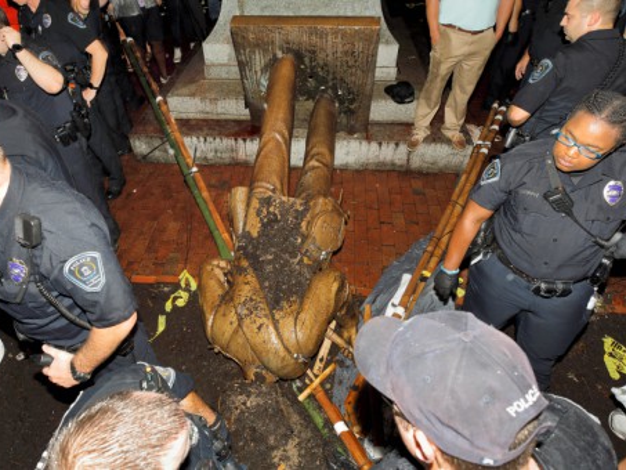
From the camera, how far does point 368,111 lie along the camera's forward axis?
553 cm

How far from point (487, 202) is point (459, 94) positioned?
3034 millimetres

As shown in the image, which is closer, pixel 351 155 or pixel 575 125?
pixel 575 125

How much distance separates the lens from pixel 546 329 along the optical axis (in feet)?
10.2

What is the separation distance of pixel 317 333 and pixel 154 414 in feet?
5.58

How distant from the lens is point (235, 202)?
386cm

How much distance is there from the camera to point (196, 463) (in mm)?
2103

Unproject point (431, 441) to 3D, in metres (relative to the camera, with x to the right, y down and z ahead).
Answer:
(0.36, 0.62, 1.33)

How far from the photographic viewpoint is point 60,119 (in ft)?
13.1

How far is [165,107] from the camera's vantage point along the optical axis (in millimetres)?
5532

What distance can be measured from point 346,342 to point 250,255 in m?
1.01

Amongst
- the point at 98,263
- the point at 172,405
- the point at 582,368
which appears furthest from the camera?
the point at 582,368

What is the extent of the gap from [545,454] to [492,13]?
467 centimetres

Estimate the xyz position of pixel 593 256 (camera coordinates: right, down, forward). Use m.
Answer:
(1.75, 0.13, 2.85)

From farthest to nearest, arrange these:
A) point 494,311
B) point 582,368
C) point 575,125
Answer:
point 582,368 → point 494,311 → point 575,125

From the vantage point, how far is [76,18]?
4501mm

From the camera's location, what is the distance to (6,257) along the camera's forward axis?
2103 millimetres

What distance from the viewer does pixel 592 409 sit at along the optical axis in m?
3.64

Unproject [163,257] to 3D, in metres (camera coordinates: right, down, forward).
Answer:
(-1.67, 0.25, 4.66)

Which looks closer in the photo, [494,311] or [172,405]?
[172,405]

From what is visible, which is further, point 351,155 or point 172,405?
point 351,155

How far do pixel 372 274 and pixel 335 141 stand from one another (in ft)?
5.77

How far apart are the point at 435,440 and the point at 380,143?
4.72 meters
